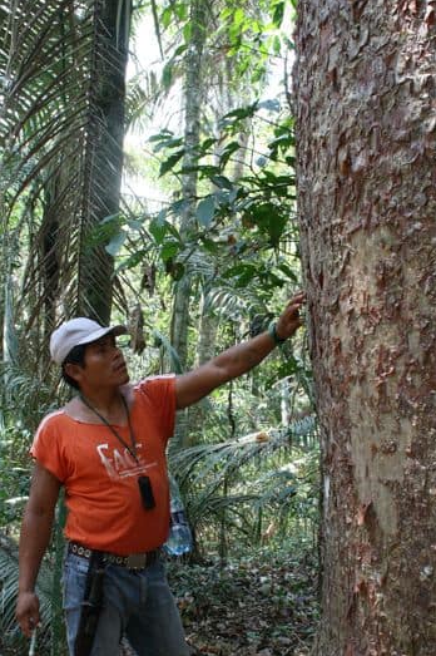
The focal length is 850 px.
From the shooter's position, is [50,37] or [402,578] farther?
[50,37]

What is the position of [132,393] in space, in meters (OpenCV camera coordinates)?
(-0.36, 0.27, 3.57)

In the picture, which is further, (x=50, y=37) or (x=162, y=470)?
(x=50, y=37)

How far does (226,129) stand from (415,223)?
2694 mm

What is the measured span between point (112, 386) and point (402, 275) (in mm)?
1806

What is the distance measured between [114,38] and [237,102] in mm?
13030

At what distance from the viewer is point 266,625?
19.0 ft

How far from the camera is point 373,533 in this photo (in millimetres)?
2005

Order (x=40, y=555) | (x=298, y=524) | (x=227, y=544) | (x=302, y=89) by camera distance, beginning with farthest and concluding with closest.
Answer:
(x=298, y=524), (x=227, y=544), (x=40, y=555), (x=302, y=89)

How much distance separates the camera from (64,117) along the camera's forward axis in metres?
4.37

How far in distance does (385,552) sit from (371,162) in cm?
91

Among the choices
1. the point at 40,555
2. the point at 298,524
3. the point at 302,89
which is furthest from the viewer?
the point at 298,524

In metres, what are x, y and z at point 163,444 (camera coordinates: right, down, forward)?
(-0.23, 0.49, 3.59)

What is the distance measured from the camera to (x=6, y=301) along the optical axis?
5.04 meters

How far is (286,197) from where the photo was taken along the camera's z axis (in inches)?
151

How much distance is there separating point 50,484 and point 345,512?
1623 mm

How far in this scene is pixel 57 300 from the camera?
174 inches

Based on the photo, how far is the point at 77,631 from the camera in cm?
322

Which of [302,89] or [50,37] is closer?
[302,89]

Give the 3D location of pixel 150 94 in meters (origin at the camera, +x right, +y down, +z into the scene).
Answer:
(-1.10, -3.84, 14.12)

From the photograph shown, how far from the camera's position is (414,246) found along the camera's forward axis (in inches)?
74.6

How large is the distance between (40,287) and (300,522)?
732 centimetres

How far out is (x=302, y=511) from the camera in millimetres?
7476
